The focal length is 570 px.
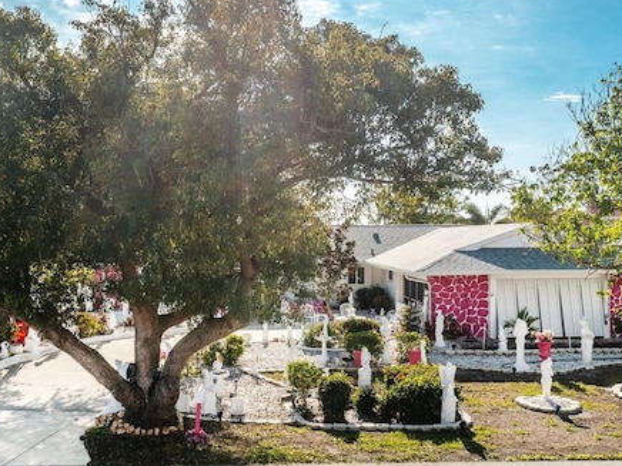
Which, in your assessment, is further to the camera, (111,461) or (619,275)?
(619,275)

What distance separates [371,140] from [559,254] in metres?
8.14

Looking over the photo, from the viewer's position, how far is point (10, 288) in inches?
357

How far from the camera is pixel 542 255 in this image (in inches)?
880

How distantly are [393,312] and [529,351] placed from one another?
7.23 meters

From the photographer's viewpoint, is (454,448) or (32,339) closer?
(454,448)

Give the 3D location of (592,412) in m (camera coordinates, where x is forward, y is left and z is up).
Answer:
(13.23, -6.33, -4.06)

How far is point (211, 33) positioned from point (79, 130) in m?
2.79

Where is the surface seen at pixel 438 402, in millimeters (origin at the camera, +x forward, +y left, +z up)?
(11866, -2609, -3492)

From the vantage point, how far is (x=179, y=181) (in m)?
9.29

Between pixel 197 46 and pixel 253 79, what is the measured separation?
1.08 m

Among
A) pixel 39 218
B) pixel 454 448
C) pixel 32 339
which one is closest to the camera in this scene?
pixel 39 218

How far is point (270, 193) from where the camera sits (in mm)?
9418

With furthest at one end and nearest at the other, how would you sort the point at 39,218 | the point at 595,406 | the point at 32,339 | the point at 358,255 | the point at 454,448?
the point at 358,255
the point at 32,339
the point at 595,406
the point at 454,448
the point at 39,218

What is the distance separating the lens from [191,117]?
30.2 feet

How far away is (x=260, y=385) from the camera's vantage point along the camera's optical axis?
15437mm

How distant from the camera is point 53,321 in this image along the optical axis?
9.77m

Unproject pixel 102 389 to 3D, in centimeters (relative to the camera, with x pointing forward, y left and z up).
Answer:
(1422, 534, -400)

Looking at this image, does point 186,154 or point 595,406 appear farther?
point 595,406

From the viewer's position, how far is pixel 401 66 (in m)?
9.87

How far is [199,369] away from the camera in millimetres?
16543

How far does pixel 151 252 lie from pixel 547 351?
10.2m

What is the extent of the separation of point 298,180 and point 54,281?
4594 millimetres
